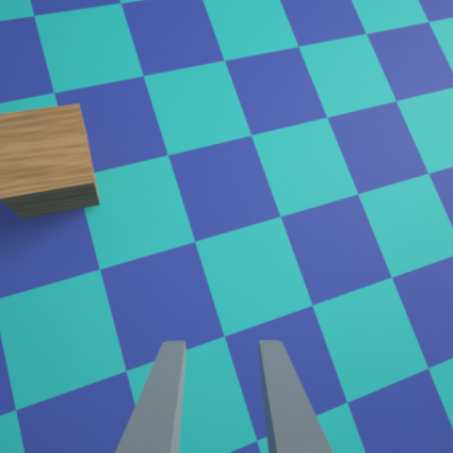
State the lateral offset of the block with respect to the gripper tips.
Left: 75 millimeters
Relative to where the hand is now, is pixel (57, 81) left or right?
Left
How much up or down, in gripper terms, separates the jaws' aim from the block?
Up: 27 millimeters
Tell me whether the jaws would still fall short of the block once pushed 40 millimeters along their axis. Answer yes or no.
Yes
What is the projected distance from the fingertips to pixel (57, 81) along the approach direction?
Approx. 146 millimeters
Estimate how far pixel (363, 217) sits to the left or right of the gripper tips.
Right: 81 millimeters
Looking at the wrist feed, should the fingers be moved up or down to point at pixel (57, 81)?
Up
